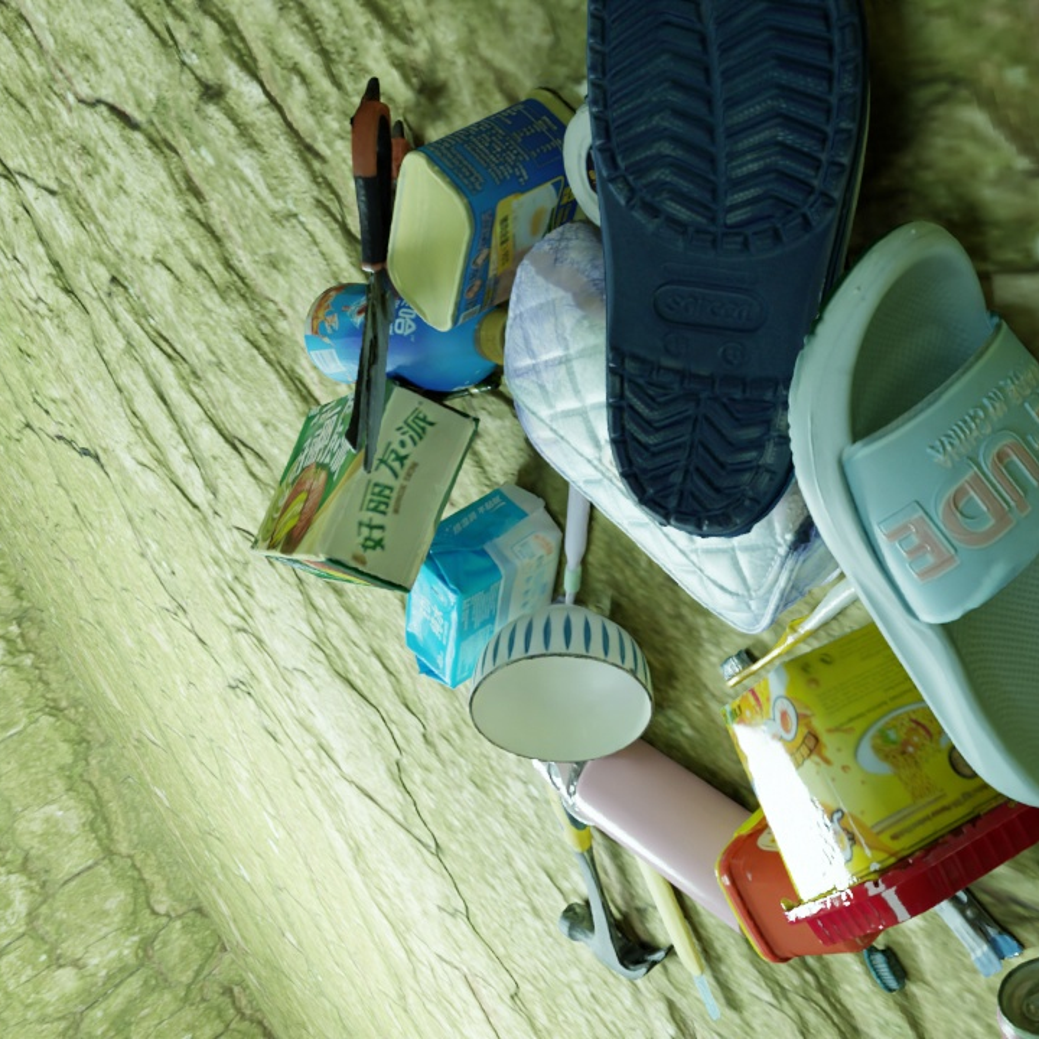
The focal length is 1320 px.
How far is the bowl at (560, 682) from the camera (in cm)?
84.5
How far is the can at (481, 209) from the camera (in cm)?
65.5
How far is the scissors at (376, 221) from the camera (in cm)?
68.2
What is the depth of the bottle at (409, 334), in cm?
77.6
